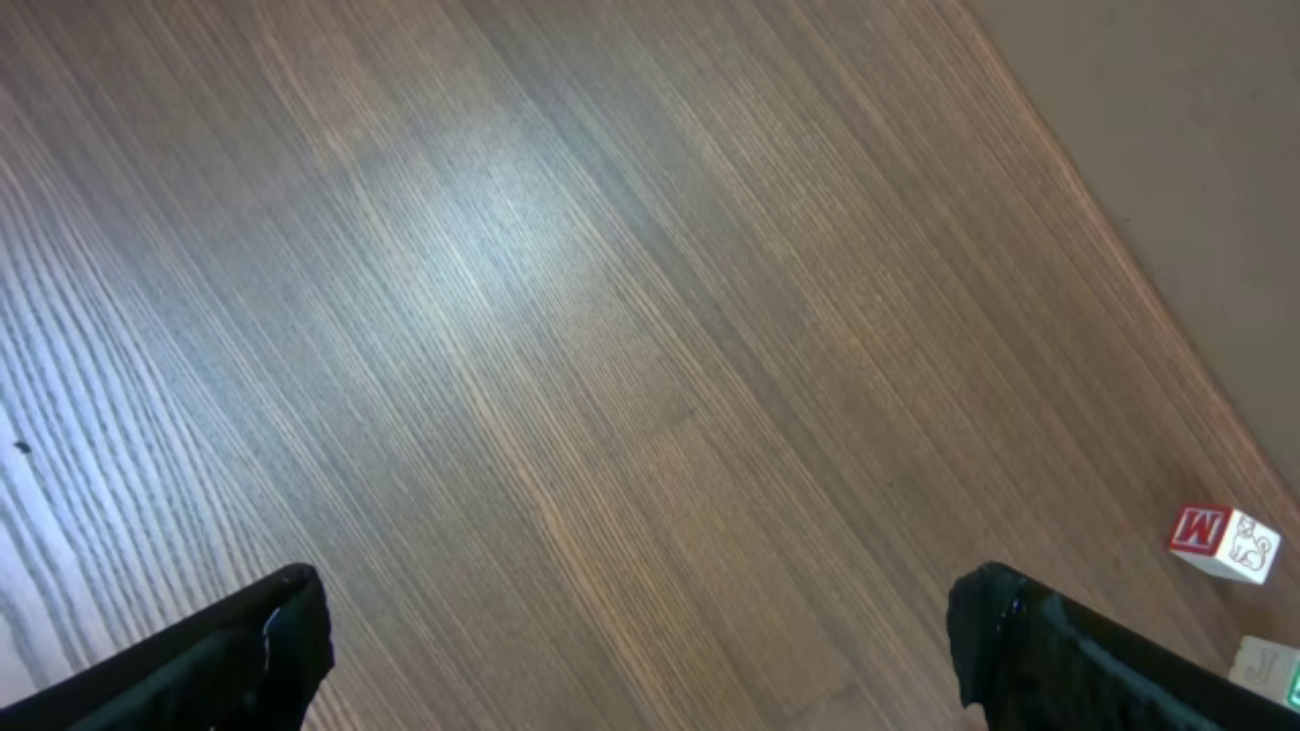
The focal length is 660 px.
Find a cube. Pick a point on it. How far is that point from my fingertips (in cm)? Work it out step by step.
Where the fingertips would meet: pixel (643, 600), depth ≈ 9.5 cm
Cube: pixel (1221, 539), depth ≈ 34.9 cm
Ahead = object depth - fingertip depth = 34.9 - 9.5 = 25.4 cm
Right of the fingertips ≈ 30.7 cm
Down from the fingertips ≈ 5.8 cm
Distance = √(ahead² + right² + down²) = √(25.4² + 30.7² + 5.8²) = 40.3 cm
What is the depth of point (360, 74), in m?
0.360
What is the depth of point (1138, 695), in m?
0.063
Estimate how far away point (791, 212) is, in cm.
37.9
